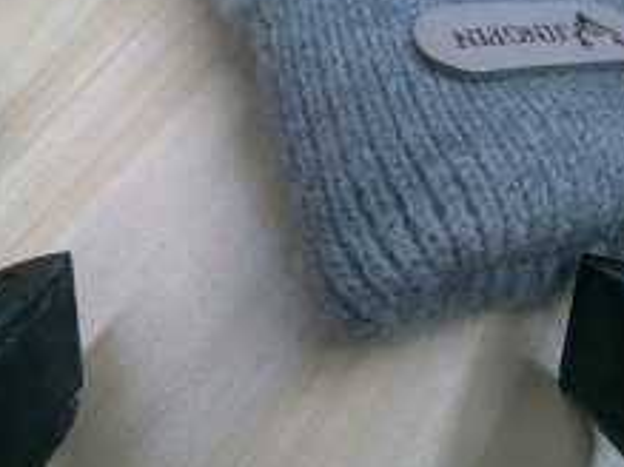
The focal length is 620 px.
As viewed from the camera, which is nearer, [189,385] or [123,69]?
[189,385]

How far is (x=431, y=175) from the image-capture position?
90 mm

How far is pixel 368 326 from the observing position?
95 mm

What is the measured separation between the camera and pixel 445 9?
4.09 inches

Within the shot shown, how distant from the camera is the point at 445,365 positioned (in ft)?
0.352

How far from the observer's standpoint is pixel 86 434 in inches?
3.82

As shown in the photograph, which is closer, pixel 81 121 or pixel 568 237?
pixel 568 237

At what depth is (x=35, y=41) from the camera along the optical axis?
137 mm

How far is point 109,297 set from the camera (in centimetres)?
10.9

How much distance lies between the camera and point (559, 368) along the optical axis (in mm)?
106

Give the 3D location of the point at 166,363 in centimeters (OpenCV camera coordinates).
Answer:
(-2.5, 2.2, 10.4)

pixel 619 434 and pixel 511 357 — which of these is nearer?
pixel 619 434

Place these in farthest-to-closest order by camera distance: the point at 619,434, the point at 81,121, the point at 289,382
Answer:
the point at 81,121 > the point at 289,382 > the point at 619,434

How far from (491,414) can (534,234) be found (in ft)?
0.108

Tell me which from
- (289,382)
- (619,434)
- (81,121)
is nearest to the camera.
(619,434)

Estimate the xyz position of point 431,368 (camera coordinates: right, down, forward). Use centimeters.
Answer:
(2.0, 2.3, 10.7)

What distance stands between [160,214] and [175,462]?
1.82 inches

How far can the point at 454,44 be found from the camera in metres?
0.099

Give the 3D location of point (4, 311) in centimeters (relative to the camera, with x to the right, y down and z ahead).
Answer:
(-3.6, 0.9, 6.9)

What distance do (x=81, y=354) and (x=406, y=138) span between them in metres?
0.060

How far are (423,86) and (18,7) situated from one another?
102 mm

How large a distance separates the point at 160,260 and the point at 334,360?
37 millimetres

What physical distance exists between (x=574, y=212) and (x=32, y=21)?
123mm
